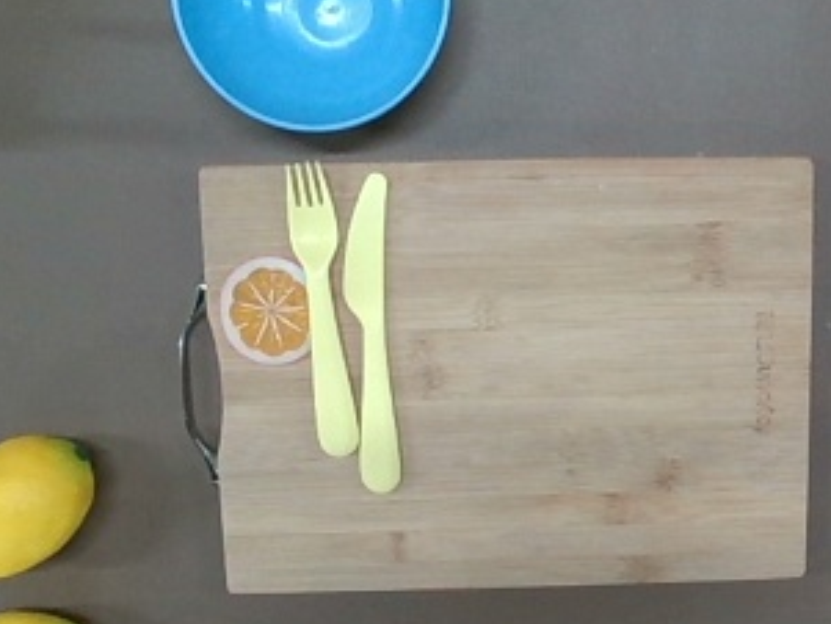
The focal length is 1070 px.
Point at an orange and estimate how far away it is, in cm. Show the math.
Pixel: (266, 318)
Edge pixels: (265, 258), (265, 363)
Size in pixels = 363 - 258 = 105 px
Physical size ≈ 5.6 cm
Depth = focal length * physical size / size in pixels = 1070 * 5.6 / 105 = 57.1 cm
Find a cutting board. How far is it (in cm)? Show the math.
Pixel: (597, 318)
Edge pixels: (220, 379), (808, 368)
Size in pixels = sqrt((808 - 220)^2 + (379 - 368)^2) = 588 px
Physical size ≈ 32.1 cm
Depth = focal length * physical size / size in pixels = 1070 * 32.1 / 588 = 58.4 cm
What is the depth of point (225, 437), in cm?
58.2
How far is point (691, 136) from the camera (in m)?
0.58
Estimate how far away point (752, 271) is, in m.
0.58
